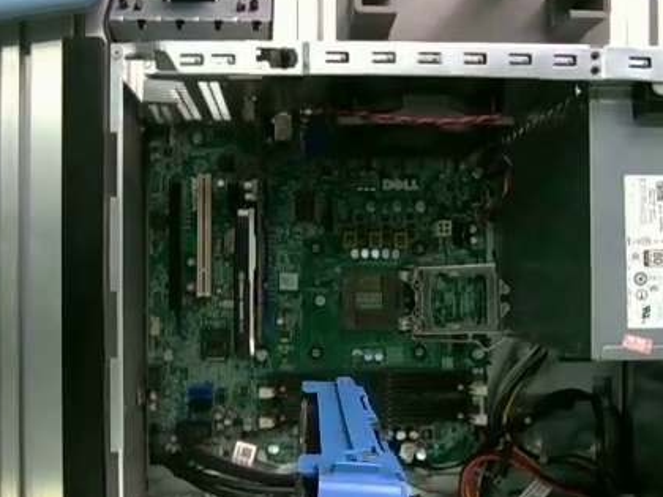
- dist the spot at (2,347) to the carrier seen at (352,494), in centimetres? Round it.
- 41 cm
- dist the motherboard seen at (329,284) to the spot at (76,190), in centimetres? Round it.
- 21 cm
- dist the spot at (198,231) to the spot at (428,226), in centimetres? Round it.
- 16 cm
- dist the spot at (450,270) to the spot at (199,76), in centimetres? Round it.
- 23 cm
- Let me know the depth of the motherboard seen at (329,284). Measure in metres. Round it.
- 0.45 m
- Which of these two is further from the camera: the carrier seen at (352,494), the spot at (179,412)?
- The spot at (179,412)
